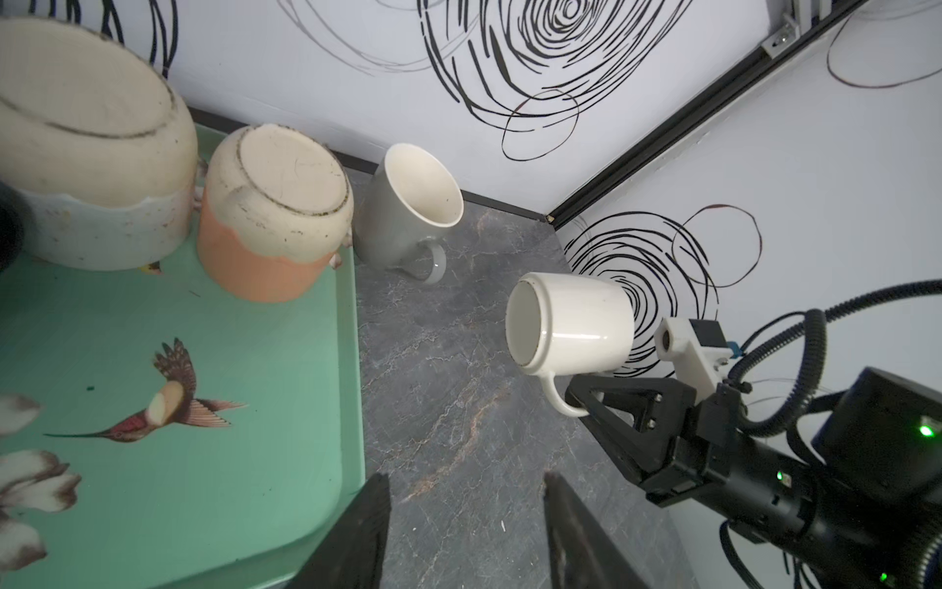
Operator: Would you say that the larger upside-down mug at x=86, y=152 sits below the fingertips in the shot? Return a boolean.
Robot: False
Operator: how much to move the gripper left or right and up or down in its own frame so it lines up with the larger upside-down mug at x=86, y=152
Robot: 17.3 cm to the left / 7.6 cm up
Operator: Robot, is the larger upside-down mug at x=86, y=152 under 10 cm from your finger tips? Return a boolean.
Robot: False
